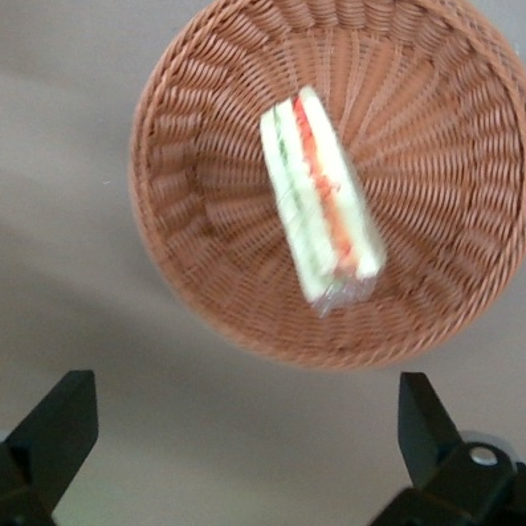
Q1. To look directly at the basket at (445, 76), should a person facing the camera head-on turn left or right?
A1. Left

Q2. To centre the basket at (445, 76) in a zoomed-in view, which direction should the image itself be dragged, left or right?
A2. Left

